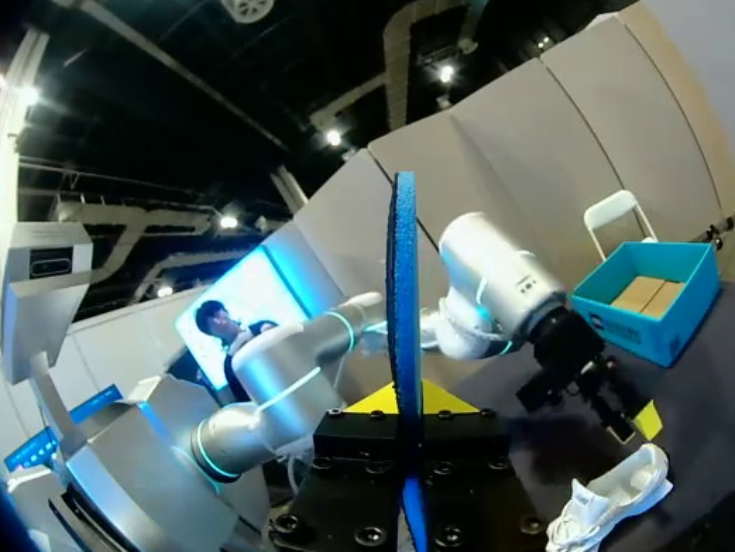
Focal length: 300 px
Need depth of the spot at (590, 477) from the camera. No need to be exact. Reply in plain English.
It's about 34 cm away.

Need depth of the spot at (566, 377) from the camera. No need to be exact. Reply in plain English.
It's about 24 cm away.

Need depth of the spot at (443, 146) from the camera. No need to be exact. Reply in plain English.
It's about 175 cm away.

Need depth of the spot at (576, 243) from the camera. No need to be exact. Reply in plain English.
It's about 172 cm away.

Need depth of the spot at (421, 292) from the camera. No need to be exact. Reply in plain English.
It's about 179 cm away.

Need depth of the spot at (555, 420) from the camera. No need to be exact. Reply in plain English.
It's about 54 cm away.

Checking: how far is the spot at (272, 250) from my camera right now? No need to be exact. Reply in plain English.
The spot at (272, 250) sits about 210 cm away.

Can you estimate how far the spot at (443, 146) is from the spot at (566, 377)? No need to be exact. Reply in plain English.
~181 cm

